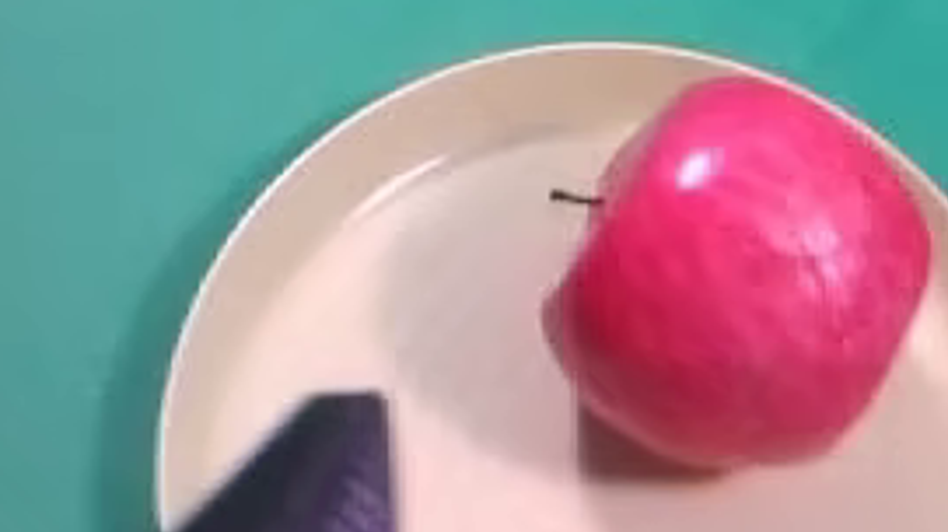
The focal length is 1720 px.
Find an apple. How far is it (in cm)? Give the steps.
Position in the image: (736, 299)
Opposite edges: (589, 404), (890, 158)
Size in the image = √((890 − 589)² + (404 − 158)²) = 389 px
Real size ≈ 7.5 cm
Distance = focal length × real size / size in the image = 1720 × 7.5 / 389 = 33.2 cm
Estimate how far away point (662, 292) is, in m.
0.315
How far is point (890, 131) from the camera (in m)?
0.421
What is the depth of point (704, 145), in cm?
32.2
